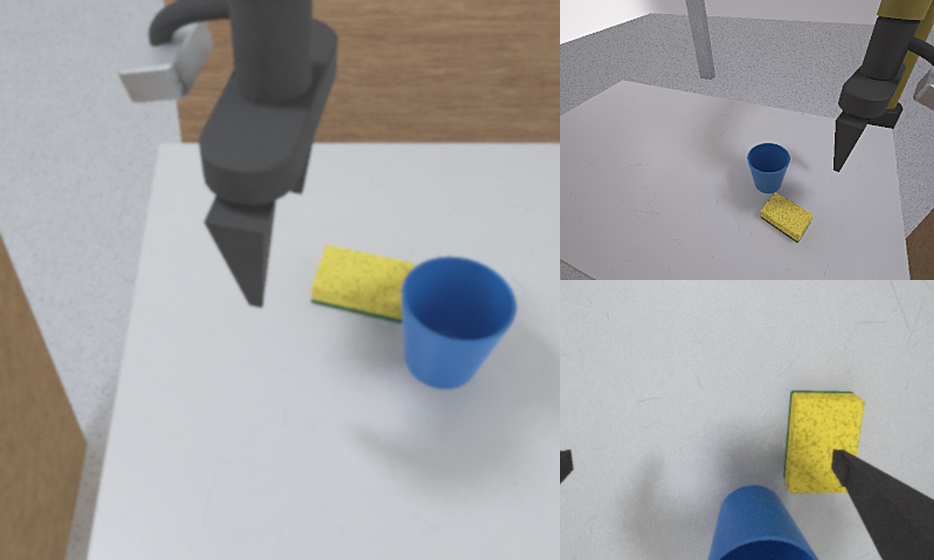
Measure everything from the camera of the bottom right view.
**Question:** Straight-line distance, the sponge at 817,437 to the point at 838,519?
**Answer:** 11 centimetres

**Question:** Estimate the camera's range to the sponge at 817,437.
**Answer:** 27 centimetres

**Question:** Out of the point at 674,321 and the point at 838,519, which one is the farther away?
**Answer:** the point at 838,519

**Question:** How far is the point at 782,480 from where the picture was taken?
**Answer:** 32 centimetres

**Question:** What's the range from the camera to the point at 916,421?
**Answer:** 31 centimetres

